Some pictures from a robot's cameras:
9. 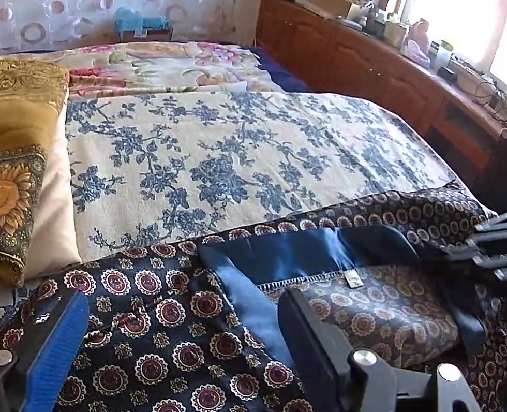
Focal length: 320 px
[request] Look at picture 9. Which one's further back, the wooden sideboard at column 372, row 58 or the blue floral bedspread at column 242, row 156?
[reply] wooden sideboard
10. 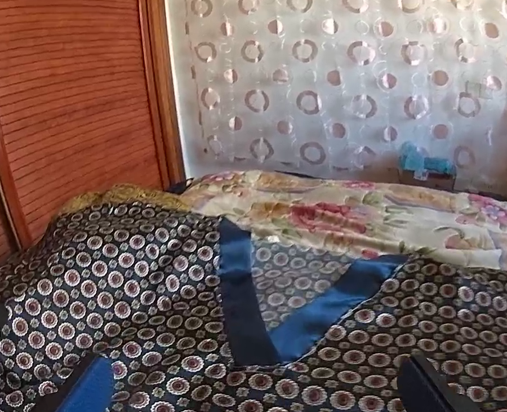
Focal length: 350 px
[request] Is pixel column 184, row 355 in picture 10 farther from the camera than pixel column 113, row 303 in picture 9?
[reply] yes
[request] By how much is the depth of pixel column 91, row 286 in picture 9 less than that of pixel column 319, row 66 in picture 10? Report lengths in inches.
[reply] 64.9
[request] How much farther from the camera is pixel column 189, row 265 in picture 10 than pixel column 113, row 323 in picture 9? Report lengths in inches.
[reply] 9.1
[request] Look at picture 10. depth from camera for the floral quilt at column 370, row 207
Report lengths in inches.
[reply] 43.3
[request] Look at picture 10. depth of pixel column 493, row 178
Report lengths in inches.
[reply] 62.4
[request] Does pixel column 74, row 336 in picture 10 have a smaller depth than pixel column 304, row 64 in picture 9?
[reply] yes
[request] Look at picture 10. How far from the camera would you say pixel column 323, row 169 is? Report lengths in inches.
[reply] 78.7
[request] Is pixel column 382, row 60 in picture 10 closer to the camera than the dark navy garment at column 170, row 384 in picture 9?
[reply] no
